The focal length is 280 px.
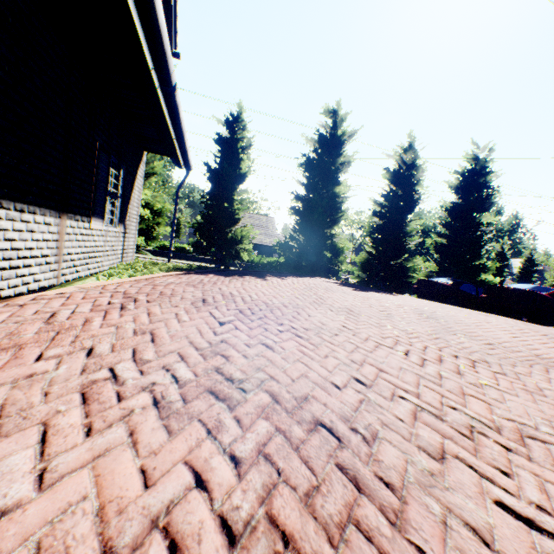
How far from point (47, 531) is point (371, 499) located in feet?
4.47

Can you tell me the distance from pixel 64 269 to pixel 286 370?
4246 millimetres

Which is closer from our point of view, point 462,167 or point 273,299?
point 273,299

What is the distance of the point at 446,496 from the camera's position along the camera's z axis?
1450 mm

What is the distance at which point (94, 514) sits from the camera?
1100mm

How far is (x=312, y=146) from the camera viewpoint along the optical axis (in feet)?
57.7

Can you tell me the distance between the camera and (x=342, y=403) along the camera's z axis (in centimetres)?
221

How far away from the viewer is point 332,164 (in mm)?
15914

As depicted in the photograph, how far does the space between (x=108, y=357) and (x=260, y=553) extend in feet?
6.36

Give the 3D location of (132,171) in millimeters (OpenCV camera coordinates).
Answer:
(-3942, -2860, 7531)

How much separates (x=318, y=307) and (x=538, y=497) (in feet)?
13.9

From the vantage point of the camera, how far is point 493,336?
5305mm

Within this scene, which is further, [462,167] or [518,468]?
[462,167]

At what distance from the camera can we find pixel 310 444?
169cm

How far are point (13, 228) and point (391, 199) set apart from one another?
59.7 feet

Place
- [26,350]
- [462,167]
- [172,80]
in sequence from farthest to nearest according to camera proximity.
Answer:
[462,167]
[172,80]
[26,350]

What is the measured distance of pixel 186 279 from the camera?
269 inches

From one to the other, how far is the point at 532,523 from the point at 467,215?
72.1 feet

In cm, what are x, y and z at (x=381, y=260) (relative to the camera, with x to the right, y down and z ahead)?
(697, -113, 1852)

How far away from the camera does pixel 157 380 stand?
214 centimetres

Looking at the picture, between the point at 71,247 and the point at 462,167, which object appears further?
the point at 462,167

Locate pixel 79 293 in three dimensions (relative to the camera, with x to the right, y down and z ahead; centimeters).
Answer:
(-306, 25, 428)

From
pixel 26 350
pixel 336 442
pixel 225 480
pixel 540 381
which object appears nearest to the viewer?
pixel 225 480
